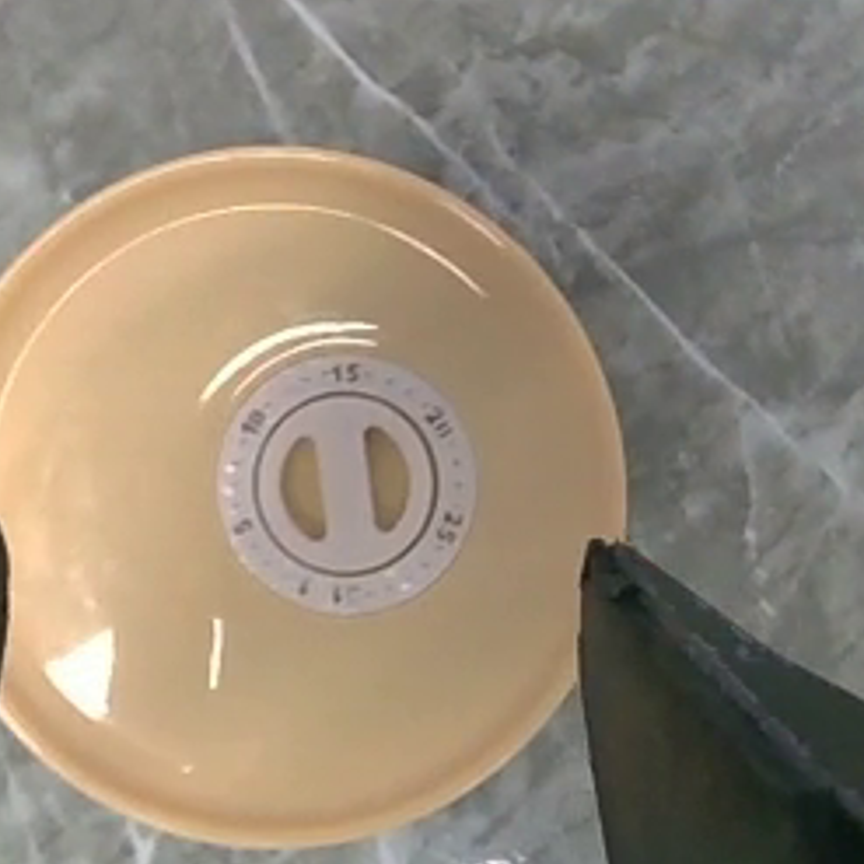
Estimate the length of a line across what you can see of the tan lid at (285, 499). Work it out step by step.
Real size ≈ 11.5 cm
Opposite edges: (156, 169), (409, 817)
Size in the image = √((409 - 156)² + (817 - 169)²) = 696 px
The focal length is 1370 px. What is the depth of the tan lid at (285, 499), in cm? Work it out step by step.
Distance from the camera = focal length · real size / size in the image = 1370 · 11.5 / 696 = 22.6 cm
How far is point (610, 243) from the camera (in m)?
0.303
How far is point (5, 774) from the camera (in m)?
0.300
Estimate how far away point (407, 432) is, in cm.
23.1
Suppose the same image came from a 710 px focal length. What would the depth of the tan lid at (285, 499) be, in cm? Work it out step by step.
Distance from the camera = focal length · real size / size in the image = 710 · 11.5 / 696 = 11.7 cm
